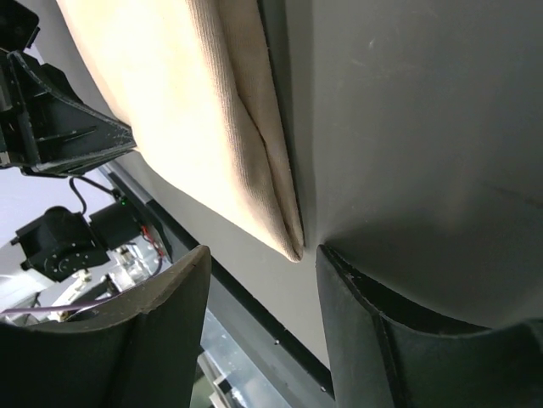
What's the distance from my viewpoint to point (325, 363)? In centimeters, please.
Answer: 22.4 centimeters
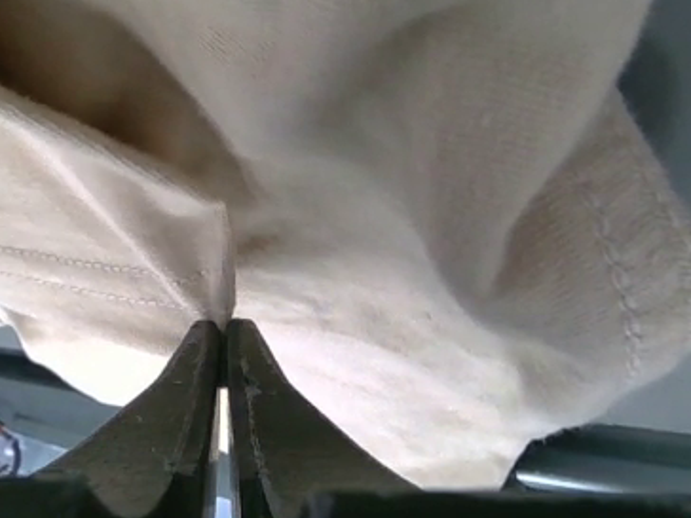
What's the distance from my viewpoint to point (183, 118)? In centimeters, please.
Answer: 12.3 centimeters
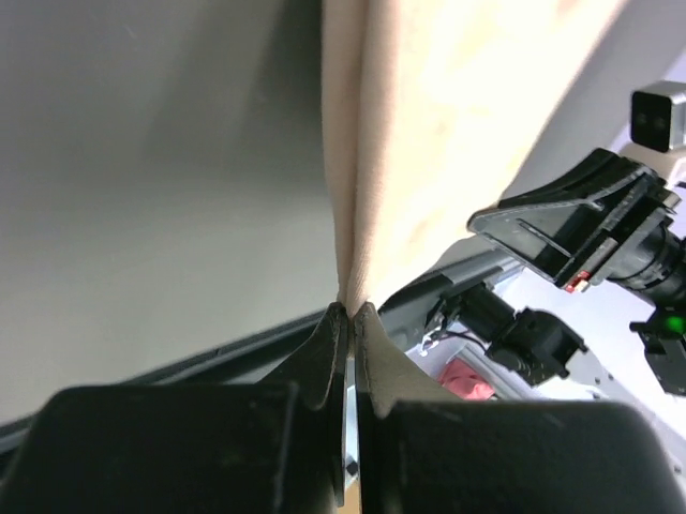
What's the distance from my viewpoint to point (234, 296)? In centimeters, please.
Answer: 22.1 centimeters
